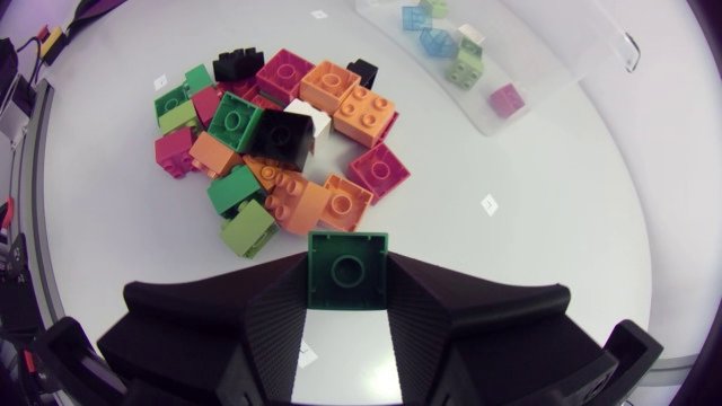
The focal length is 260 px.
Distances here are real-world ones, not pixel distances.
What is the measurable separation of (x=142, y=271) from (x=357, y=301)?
17.2cm

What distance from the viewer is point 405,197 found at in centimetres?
19.6

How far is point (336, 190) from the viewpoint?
172 millimetres

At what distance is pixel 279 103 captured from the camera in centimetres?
17.9

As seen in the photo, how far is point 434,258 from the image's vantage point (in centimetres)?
18.4

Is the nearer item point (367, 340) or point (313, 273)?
point (313, 273)

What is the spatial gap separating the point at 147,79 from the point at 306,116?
0.217 metres

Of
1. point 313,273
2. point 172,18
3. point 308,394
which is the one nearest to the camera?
point 313,273

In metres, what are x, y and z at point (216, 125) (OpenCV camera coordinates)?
(-0.093, -0.044, 0.155)

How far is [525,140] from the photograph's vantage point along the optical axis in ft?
0.800

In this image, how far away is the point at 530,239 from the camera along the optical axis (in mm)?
203

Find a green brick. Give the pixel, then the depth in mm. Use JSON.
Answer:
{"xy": [348, 271], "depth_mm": 99}

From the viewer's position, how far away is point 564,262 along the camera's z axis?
0.666 feet

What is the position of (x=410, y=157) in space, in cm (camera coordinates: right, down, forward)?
(4.9, -2.7, 20.8)

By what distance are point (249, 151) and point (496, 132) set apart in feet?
0.727

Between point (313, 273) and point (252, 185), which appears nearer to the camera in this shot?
point (313, 273)

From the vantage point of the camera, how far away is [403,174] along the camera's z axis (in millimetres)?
178

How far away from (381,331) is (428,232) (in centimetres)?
8.2
